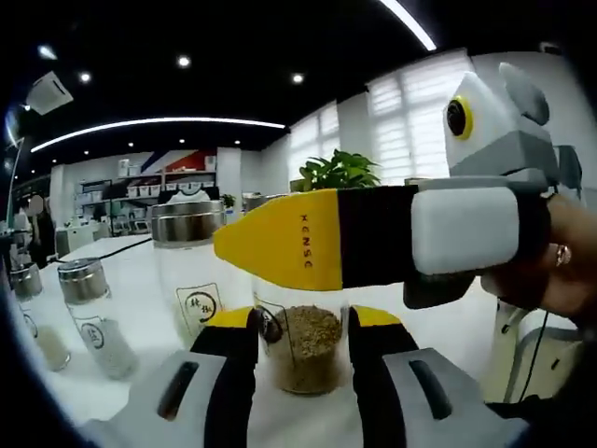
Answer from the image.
nearer of the spot at [230, 192] and the spot at [437, 83]:
spot at [437, 83]
the spot at [179, 307]-the spot at [341, 133] closer to camera:
spot at [179, 307]
the spot at [395, 150] depth estimate (feet):
7
